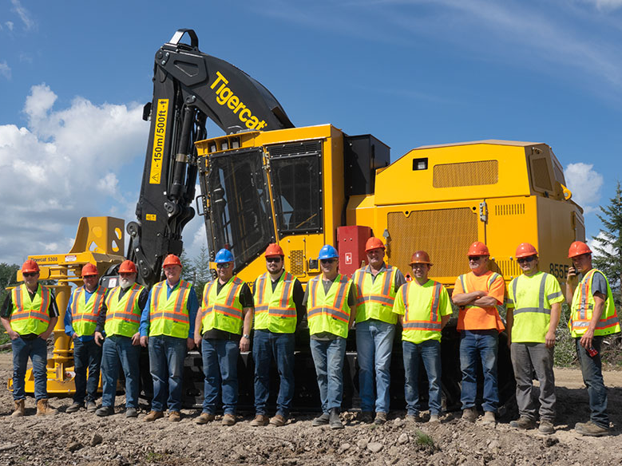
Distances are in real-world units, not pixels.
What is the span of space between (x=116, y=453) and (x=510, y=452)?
12.4ft

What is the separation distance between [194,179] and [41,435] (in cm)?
399

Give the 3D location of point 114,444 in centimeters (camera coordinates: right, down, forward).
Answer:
(-207, 223, 680)

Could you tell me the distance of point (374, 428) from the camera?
680 centimetres

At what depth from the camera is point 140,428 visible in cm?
743

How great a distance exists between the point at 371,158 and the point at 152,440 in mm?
4175

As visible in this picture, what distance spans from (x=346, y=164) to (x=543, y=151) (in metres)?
2.35

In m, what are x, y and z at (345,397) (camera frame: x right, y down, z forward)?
(0.40, 1.95, 7.71)

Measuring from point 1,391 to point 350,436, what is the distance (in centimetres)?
754

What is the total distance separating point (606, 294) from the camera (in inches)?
265

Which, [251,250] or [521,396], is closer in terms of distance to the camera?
[521,396]

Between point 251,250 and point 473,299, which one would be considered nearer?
point 473,299

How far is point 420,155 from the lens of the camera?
7855mm

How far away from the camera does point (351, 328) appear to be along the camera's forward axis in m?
7.49

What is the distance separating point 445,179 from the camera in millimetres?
7717

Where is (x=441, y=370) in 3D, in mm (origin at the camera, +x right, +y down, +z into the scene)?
(1418, 1503, 7172)

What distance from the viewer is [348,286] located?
23.6ft

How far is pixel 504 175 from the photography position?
293 inches

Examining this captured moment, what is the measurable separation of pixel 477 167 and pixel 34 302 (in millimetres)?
5995

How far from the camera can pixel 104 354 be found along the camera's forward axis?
8.30m

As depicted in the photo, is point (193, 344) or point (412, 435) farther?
point (193, 344)
